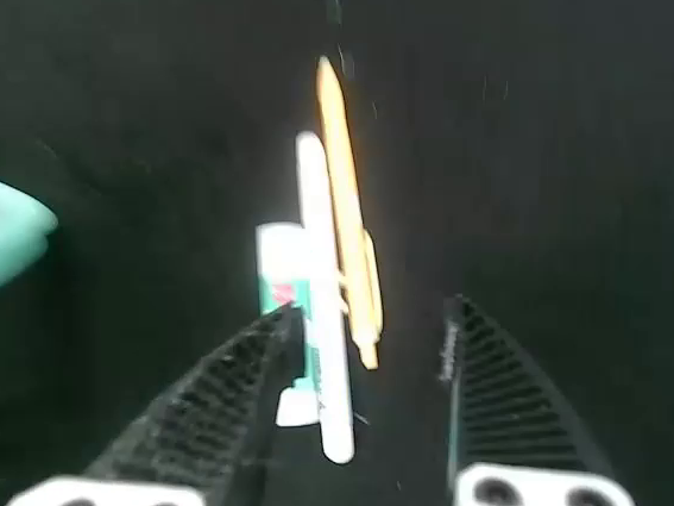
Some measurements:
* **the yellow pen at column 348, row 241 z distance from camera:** 0.249 m
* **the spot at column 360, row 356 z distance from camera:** 0.238 m
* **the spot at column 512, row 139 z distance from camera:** 0.268 m
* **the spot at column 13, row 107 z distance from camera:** 0.251 m
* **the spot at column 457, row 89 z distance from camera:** 0.272 m
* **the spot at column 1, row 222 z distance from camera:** 0.223 m
